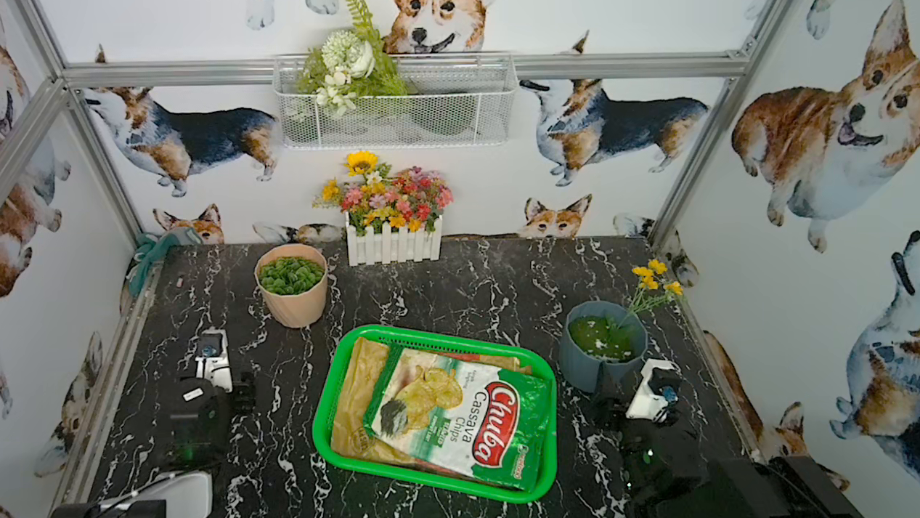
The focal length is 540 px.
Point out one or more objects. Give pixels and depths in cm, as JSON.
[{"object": "pink pot with green plant", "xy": [292, 279], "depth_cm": 101.9}, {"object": "white flower fern bouquet", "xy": [350, 66], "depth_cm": 79.9}, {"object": "teal grey cloth", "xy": [162, 268], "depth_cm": 121.2}]
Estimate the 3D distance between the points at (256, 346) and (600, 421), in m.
0.63
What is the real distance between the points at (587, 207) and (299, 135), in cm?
68.5
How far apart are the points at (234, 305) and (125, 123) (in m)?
0.41
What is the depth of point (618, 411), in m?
0.78
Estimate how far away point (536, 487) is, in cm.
78.7
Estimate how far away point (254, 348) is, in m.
1.06
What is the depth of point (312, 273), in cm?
103.4
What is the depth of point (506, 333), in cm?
108.2
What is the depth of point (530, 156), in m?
1.11
